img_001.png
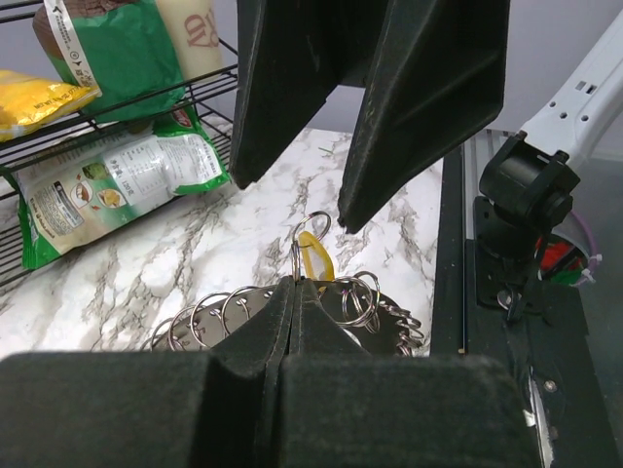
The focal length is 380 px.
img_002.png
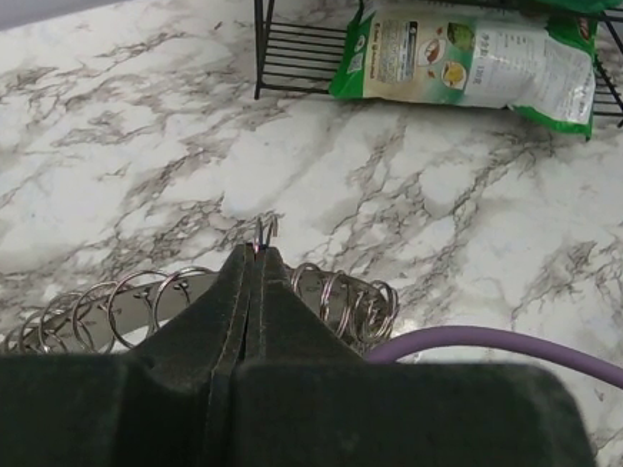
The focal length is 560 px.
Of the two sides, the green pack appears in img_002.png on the right.
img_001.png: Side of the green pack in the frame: left.
